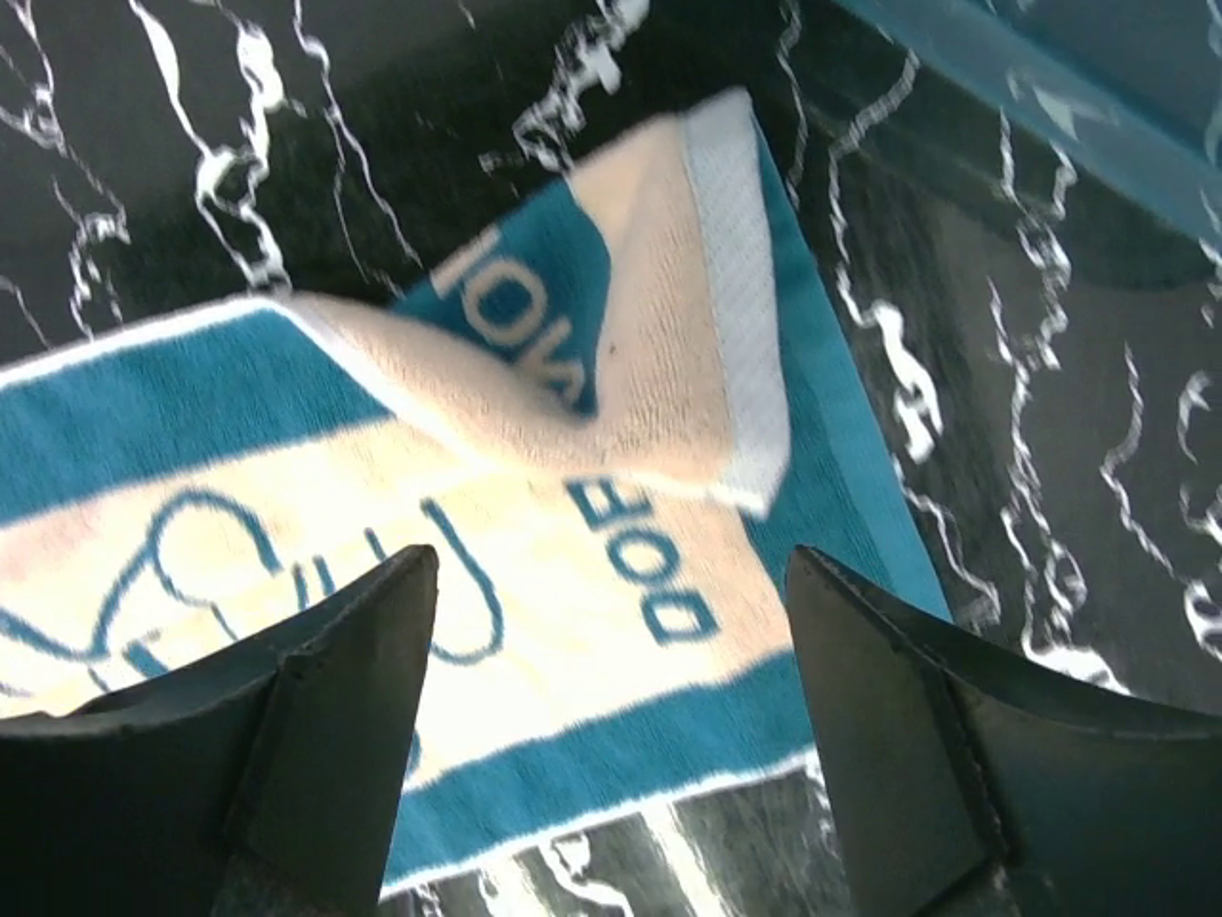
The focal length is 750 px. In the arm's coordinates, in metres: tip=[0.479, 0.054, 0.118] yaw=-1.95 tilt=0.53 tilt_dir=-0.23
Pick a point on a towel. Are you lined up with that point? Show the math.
Towel: at (613, 409)
Spot straight below the gripper: (632, 456)
Gap right in the image ≈ -0.006 m
Gap up in the image ≈ 0.013 m
Image right, in the arm's axes = (cos(yaw), sin(yaw)) = (cos(-1.95), sin(-1.95)) = (-0.370, -0.929)
Image up, in the arm's axes = (-sin(yaw), cos(yaw)) = (0.929, -0.370)
Move = gap right × image right + gap up × image up = -0.006 × (-0.370, -0.929) + 0.013 × (0.929, -0.370) = (0.014, 0.001) m
New position = tip + move = (0.479, 0.054) + (0.014, 0.001) = (0.493, 0.055) m
Distance to move = √(0.014² + 0.001²) = 0.014 m
Lined up (within 0.02 m)? 0.014 < 0.02, so yes
